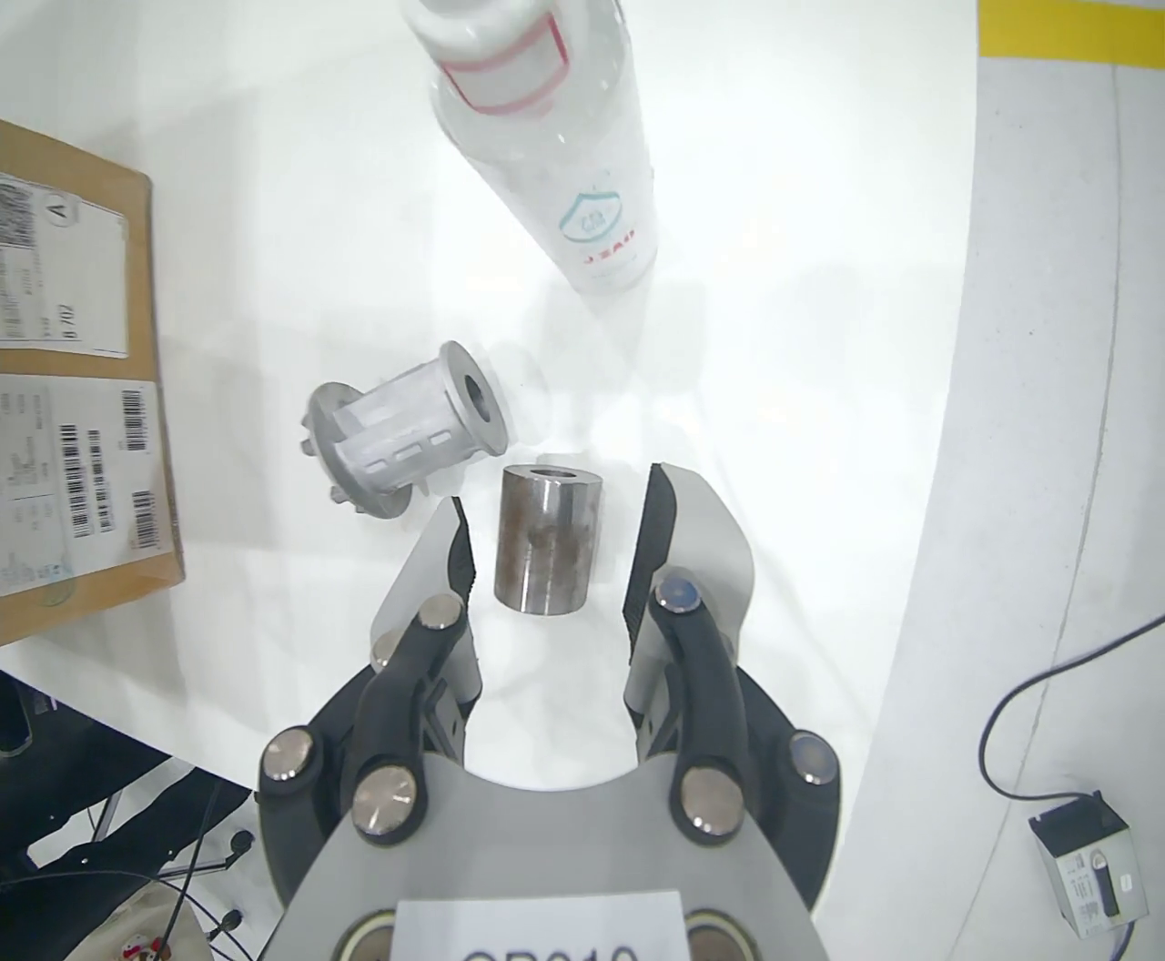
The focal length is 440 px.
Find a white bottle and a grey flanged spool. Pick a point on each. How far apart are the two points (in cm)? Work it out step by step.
White bottle: pixel (555, 146), depth ~ 7.9 cm
Grey flanged spool: pixel (400, 437), depth ~ 15.7 cm
Gap in the image plane ~ 7.5 cm
Depth gap = 15.7 - 7.9 = 7.8 cm
Total distance = sqrt(gap in the image plane**2 + depth gap**2) = sqrt(7.5**2 + 7.8**2) = 10.8 cm
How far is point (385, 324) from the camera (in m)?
0.199
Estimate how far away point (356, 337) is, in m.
0.204
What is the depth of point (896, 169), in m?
0.141
